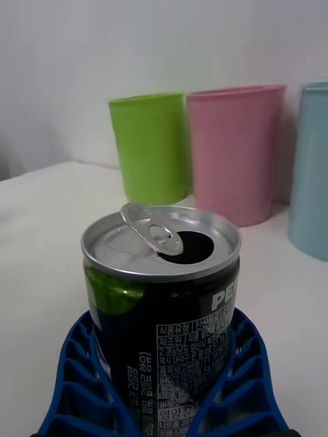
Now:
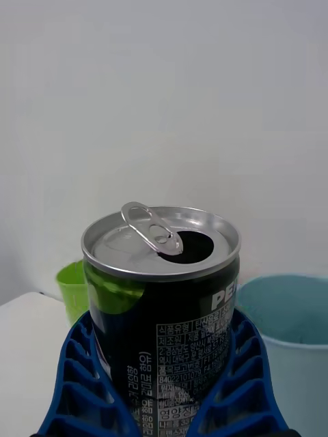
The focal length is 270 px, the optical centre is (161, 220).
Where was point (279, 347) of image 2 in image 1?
out of view
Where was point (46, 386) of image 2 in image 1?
[100, 214]
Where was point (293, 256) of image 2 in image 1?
out of view
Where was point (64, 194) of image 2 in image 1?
[114, 34]
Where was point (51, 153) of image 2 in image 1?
out of view
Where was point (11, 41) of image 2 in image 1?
out of view
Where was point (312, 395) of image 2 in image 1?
out of view
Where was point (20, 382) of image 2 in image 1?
[75, 212]
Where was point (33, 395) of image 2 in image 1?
[89, 219]
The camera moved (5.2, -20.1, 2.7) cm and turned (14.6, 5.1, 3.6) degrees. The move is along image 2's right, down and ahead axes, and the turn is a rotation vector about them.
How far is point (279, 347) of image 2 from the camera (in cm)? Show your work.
In image 1: out of view, so can't triangulate
Depth ≈ 28.4 cm
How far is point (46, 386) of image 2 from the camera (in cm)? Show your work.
In image 1: (100, 214)
Lens distortion: too large to triangulate
Depth ≈ 56.1 cm
